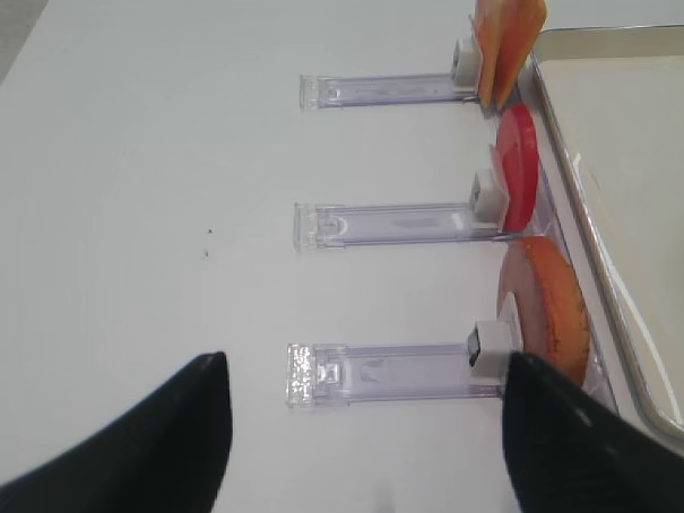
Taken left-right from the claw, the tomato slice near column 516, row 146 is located 9.7 centimetres to the right.
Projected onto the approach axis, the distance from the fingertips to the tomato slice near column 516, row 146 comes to 24.3 centimetres.
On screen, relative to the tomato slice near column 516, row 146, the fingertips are lower.
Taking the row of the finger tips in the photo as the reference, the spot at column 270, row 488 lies below it.
